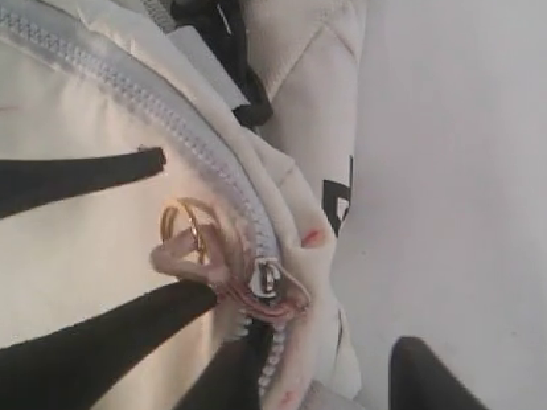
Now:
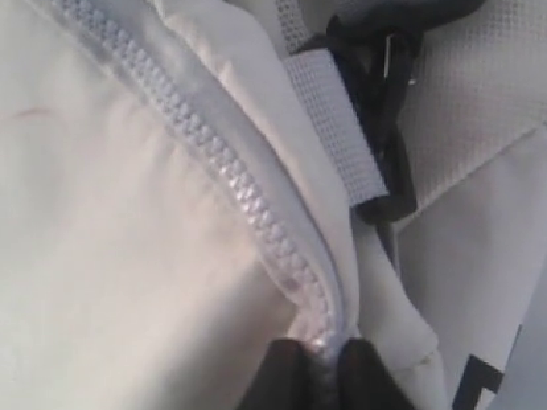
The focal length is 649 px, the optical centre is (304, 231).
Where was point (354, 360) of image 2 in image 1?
on the gripper
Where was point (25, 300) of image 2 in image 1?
[10, 239]
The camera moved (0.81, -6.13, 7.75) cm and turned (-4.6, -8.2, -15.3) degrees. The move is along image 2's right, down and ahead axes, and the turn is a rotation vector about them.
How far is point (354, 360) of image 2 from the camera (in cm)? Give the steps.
In image 1: it moves with the camera, so can't triangulate
Depth: about 10.4 cm
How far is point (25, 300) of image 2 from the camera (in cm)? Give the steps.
In image 1: (10, 239)
Lens distortion: small
Corrected for the turn = (10, 239) rotated by (4.6, 8.2, 15.3) degrees = (128, 126)
Parallax in y = 126 - 300 = -174 px
Pixels from centre = 126 - 231 = -105 px
Depth = (focal length * move down - pixels from centre * move ahead) / parallax = (649 * (-6.13) - (-105) * 7.75) / (-174) = (-3978.37 - (-813.75)) / (-174) = -3164.62 / (-174) = 18.2 cm
